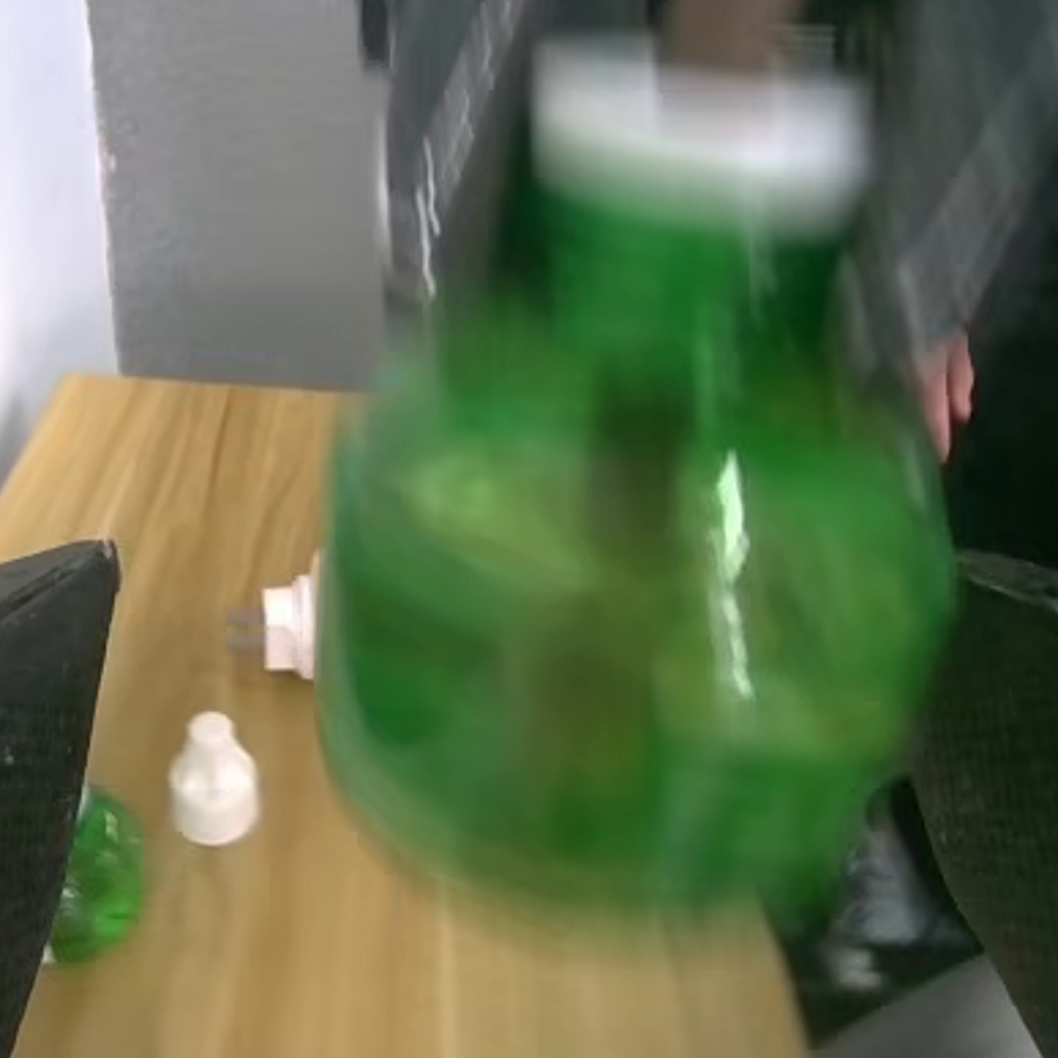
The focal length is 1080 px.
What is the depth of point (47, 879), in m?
0.08
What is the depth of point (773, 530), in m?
0.08
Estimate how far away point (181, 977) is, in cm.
31.3
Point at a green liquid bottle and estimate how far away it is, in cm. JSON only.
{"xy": [639, 557], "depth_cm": 7.6}
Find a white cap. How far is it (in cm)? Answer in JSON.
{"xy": [216, 803], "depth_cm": 33.5}
